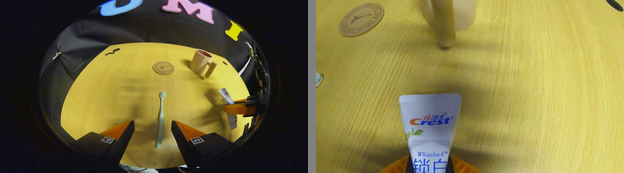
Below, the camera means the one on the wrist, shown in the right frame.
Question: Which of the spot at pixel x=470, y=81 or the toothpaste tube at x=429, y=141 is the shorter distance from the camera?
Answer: The toothpaste tube at x=429, y=141.

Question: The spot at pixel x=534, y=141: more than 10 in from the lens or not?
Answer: Nope.

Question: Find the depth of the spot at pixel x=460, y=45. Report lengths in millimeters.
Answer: 244 mm.

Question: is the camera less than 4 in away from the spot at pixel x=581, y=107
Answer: Nope.

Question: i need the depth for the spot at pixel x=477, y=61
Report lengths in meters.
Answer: 0.234 m.

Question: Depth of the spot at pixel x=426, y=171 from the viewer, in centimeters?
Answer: 12.0 cm.

